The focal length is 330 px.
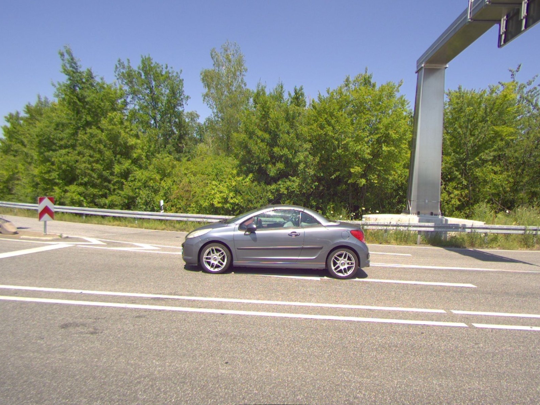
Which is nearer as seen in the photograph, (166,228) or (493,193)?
(166,228)

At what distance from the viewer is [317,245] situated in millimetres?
6496

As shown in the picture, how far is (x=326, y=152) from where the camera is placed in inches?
644

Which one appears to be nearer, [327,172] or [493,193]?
[327,172]

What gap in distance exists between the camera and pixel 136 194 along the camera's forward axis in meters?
19.5

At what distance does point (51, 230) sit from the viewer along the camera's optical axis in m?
13.6

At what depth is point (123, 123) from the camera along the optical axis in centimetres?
2159

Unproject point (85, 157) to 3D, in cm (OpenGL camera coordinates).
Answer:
(-1058, 248, -1928)

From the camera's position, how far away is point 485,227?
43.6 ft

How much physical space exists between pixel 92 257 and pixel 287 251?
4870 mm

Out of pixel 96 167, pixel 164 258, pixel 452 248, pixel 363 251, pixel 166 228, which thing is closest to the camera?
pixel 363 251

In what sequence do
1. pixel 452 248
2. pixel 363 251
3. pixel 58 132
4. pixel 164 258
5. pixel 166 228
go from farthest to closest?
1. pixel 58 132
2. pixel 166 228
3. pixel 452 248
4. pixel 164 258
5. pixel 363 251

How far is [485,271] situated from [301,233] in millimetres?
4629

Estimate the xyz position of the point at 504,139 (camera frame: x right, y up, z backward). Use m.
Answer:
(13.75, 3.54, -19.25)

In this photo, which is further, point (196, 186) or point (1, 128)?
point (1, 128)

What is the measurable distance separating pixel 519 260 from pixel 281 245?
781 cm

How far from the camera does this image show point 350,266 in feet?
21.6

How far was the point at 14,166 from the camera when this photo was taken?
91.6 ft

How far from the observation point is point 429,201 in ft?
50.0

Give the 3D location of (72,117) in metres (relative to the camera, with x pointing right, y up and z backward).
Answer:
(-12.50, 5.20, -21.34)

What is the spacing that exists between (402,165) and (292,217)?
17.1 m

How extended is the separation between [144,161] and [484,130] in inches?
771

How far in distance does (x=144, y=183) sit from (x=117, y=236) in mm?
7039
